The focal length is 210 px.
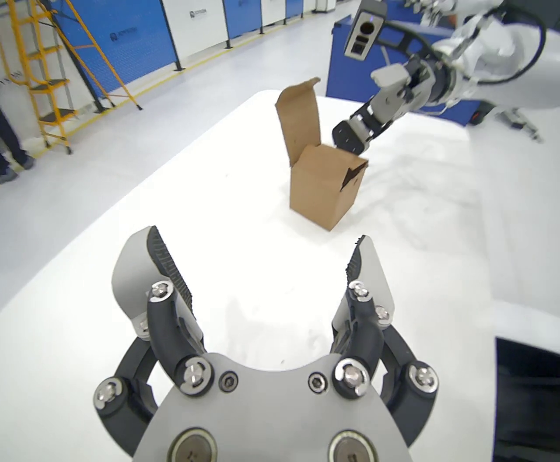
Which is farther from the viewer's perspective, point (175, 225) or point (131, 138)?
point (131, 138)

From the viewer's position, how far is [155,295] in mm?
74

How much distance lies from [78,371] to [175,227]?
21.5 centimetres

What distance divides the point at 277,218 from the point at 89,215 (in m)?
1.515

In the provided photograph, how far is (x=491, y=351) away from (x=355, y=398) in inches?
11.51

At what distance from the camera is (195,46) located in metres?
3.068

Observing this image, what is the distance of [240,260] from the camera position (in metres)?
0.298

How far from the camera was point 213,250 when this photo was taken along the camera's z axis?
1.015 feet

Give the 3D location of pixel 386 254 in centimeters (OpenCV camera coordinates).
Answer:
(16.3, 2.6, 29.5)

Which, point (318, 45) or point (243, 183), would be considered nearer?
point (243, 183)

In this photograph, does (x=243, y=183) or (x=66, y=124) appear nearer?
(x=243, y=183)

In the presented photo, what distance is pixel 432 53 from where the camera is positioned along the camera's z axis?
0.838 feet

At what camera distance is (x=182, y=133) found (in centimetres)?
185.6

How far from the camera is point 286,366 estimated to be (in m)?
0.220

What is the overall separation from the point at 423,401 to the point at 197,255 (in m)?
0.290

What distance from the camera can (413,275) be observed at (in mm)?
275

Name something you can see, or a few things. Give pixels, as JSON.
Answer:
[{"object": "yellow ladder", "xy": [48, 74]}]

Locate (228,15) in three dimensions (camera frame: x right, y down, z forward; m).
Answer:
(-0.763, -3.787, 3.349)
